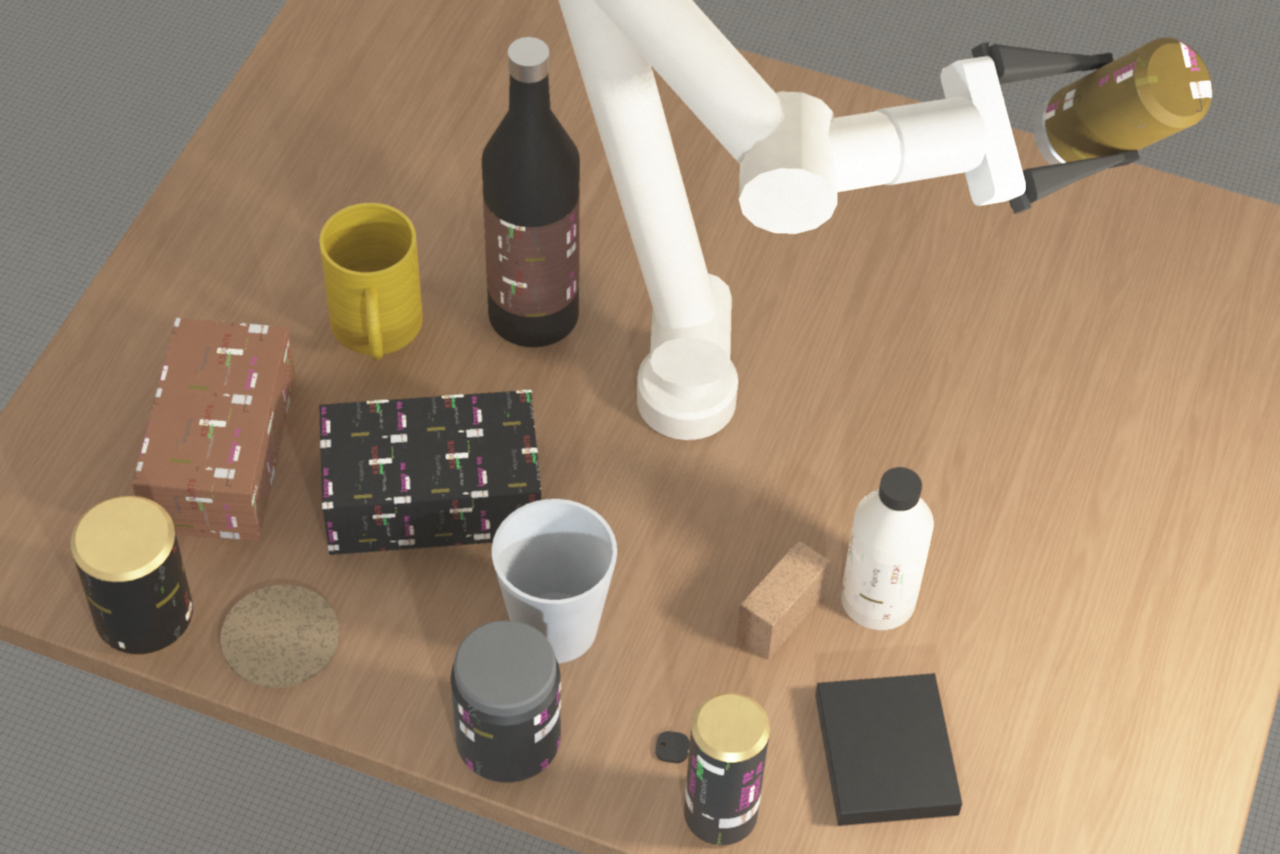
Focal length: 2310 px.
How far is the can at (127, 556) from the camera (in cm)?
180.2
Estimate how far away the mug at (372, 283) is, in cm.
193.5
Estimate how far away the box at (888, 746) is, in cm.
176.5
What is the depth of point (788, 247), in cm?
198.4
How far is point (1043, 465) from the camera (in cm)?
185.4
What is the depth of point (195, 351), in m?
1.818
